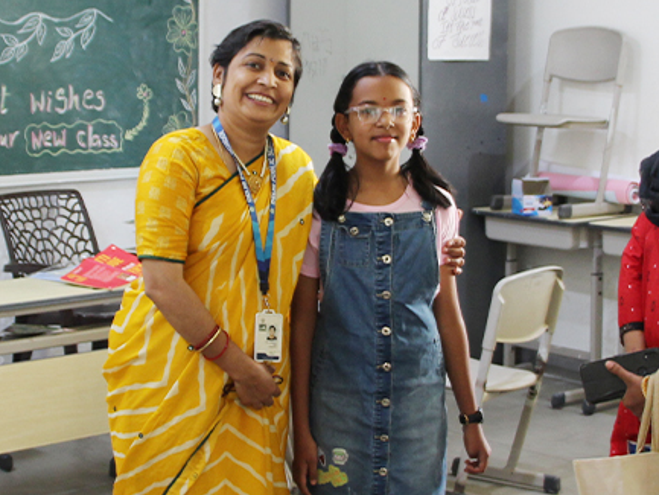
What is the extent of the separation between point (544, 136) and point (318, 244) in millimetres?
3886

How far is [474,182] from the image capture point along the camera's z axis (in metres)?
5.83

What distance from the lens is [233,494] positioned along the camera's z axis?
88.5 inches

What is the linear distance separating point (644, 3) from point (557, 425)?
207 centimetres

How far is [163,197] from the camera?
2.11m

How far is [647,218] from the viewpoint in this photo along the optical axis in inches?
93.4

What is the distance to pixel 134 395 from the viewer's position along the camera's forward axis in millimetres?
2237

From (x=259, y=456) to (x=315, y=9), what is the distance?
4104 millimetres

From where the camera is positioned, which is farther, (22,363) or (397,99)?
(22,363)

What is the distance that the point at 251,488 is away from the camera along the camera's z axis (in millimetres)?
2254

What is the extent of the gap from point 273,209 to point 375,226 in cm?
20

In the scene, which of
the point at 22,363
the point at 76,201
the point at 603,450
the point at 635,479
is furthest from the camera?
the point at 76,201

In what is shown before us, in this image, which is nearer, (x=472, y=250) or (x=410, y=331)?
(x=410, y=331)

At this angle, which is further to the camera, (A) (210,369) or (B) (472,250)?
(B) (472,250)

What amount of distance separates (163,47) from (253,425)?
3.95 m

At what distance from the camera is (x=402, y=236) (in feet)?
7.23

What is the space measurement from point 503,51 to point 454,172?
68 centimetres

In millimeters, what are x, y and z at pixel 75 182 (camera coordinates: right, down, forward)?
(-1219, -314, 5574)

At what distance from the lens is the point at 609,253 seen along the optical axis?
17.6ft

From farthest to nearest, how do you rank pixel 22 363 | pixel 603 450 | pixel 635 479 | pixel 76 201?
pixel 76 201, pixel 603 450, pixel 22 363, pixel 635 479

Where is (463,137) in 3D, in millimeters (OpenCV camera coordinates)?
(674, -551, 5744)

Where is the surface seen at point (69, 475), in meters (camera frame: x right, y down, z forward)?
(-0.95, 0.84, 4.24)

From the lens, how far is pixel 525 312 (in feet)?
13.0
